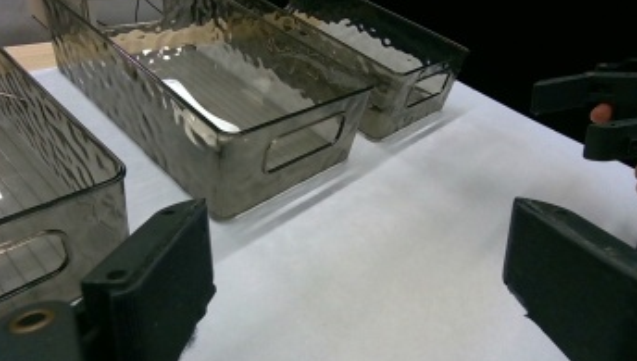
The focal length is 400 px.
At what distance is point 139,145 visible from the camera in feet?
1.06

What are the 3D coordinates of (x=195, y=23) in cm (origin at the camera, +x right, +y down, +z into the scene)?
(-14.0, -18.0, 46.6)

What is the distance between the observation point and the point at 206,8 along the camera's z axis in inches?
17.48

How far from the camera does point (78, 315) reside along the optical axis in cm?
6.8

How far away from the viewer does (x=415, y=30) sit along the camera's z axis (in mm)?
495

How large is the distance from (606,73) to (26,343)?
36.9 cm

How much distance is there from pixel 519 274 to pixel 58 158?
0.28 m

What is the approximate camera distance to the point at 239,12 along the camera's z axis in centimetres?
41.0

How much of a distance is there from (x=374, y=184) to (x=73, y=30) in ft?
0.91

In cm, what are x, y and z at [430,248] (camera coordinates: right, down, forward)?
(8.7, 5.3, 31.0)

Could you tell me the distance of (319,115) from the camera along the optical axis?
294mm

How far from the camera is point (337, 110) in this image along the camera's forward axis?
309 millimetres

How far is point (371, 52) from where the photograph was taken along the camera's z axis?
54.8 centimetres

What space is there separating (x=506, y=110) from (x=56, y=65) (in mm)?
539

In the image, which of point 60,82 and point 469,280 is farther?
point 60,82

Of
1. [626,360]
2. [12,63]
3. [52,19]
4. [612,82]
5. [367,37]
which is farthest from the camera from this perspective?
[367,37]

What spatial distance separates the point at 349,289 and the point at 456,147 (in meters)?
0.25

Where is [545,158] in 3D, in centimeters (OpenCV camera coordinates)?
(26.8, -2.6, 46.7)

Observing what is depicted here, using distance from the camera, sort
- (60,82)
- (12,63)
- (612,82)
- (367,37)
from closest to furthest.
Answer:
1. (12,63)
2. (612,82)
3. (60,82)
4. (367,37)

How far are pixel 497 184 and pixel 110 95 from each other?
363mm

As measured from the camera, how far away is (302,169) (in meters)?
0.32

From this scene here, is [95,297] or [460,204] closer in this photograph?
[95,297]
